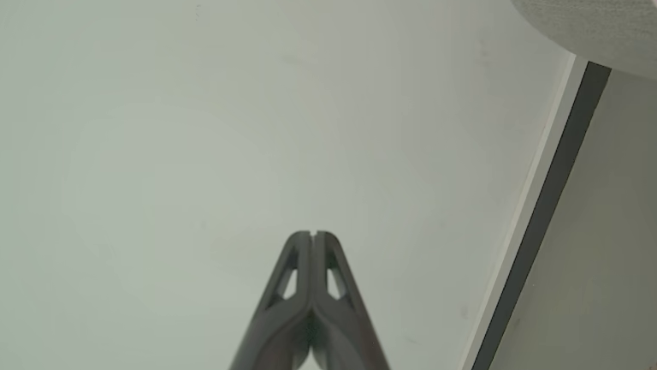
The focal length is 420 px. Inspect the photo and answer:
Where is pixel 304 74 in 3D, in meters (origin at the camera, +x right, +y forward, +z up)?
(-0.037, 0.610, 0.158)

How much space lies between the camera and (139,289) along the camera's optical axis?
28.72 inches

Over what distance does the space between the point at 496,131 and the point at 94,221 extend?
26.35 inches

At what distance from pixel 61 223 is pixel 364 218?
0.508 meters

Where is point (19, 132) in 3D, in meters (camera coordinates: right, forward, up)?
(-0.465, 0.607, 0.079)

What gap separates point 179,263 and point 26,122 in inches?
12.48

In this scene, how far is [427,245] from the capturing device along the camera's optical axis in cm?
73.7

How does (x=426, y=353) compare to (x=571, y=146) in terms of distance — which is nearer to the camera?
(x=571, y=146)

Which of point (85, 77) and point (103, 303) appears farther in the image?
point (103, 303)

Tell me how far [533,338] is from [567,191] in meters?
0.286

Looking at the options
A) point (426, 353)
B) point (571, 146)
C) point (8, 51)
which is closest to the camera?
point (8, 51)

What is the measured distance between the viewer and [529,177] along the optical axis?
70.1 cm

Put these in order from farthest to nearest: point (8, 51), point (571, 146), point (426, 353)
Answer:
point (426, 353) → point (571, 146) → point (8, 51)

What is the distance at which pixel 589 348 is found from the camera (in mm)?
640

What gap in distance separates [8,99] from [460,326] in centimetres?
86.4

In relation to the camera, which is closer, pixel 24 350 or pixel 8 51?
pixel 8 51

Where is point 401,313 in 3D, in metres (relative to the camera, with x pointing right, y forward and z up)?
(0.140, 0.790, -0.249)

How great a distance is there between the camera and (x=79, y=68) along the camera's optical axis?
1.911ft

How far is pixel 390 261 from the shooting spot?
0.744 meters

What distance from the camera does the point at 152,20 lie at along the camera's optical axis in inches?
22.36

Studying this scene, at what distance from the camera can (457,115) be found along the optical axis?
0.651 m

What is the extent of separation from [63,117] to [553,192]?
78.7cm

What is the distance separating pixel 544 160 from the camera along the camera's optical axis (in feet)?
2.257
